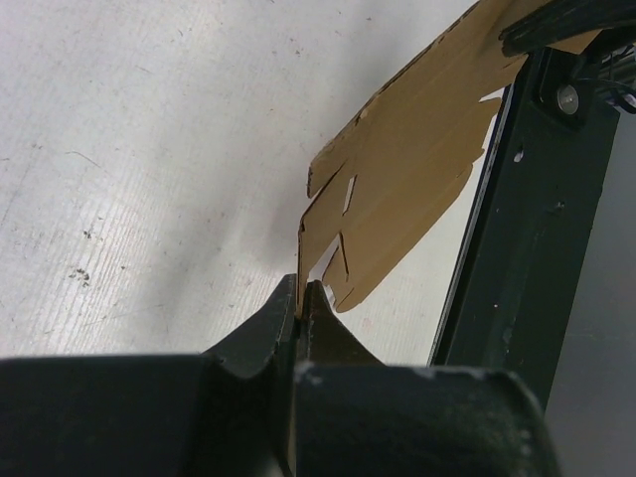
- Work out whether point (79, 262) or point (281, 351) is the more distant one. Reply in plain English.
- Between point (281, 351) and point (79, 262), the one that lies farther from the camera is point (79, 262).
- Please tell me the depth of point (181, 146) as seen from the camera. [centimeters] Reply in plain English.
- The distance from the camera to point (181, 146) comes out to 25.6 centimeters.
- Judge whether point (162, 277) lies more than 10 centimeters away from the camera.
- yes
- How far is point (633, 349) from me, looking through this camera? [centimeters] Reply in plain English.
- Along the camera's viewing axis, point (633, 349) is 42.8 centimeters out.
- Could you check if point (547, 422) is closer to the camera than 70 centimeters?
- yes
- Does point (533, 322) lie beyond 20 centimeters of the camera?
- yes
